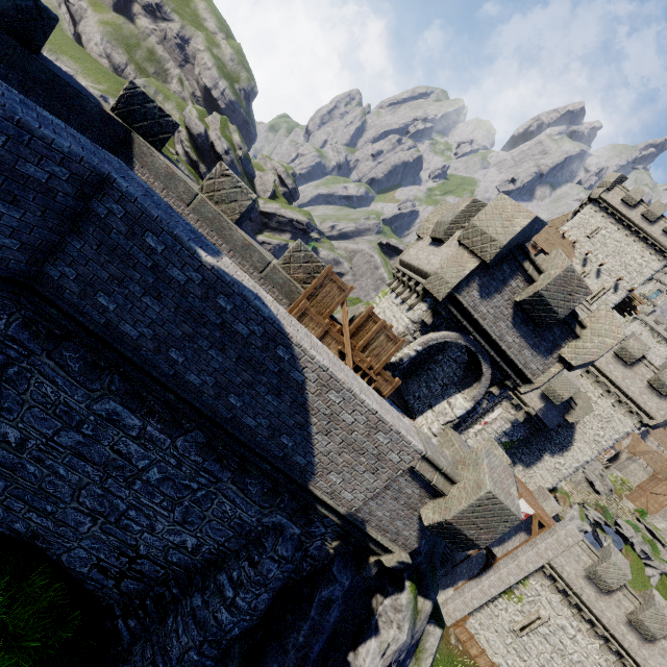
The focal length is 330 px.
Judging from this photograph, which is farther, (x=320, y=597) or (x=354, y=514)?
(x=320, y=597)

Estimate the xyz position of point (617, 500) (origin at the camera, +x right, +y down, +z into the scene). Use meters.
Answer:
(45.45, 26.77, 53.38)

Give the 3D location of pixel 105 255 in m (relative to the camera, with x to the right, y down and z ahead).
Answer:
(-4.07, -1.39, 5.96)

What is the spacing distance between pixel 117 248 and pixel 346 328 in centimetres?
628

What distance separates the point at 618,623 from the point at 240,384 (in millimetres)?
28136

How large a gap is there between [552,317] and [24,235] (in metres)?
13.3

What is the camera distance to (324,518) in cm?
886

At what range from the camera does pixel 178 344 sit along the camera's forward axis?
6.56 meters

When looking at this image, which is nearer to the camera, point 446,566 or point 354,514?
point 354,514

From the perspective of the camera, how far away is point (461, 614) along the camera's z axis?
2258 cm

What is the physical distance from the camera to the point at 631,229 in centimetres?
3572

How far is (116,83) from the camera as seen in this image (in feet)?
172

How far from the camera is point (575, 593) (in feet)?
67.6

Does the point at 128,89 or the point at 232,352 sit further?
the point at 128,89

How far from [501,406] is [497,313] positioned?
53.9 ft

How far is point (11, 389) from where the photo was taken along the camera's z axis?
7238mm

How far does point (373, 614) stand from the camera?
998 cm

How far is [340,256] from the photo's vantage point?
2913 inches

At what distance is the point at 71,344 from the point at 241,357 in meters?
3.64

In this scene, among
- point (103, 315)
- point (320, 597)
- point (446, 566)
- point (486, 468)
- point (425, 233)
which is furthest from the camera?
point (446, 566)

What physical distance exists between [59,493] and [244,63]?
93657 mm

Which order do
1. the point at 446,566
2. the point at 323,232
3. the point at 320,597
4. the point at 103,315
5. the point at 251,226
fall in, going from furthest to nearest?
the point at 323,232 > the point at 251,226 > the point at 446,566 > the point at 320,597 > the point at 103,315

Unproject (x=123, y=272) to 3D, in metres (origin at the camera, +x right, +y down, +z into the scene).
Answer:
(-3.82, -1.11, 6.07)
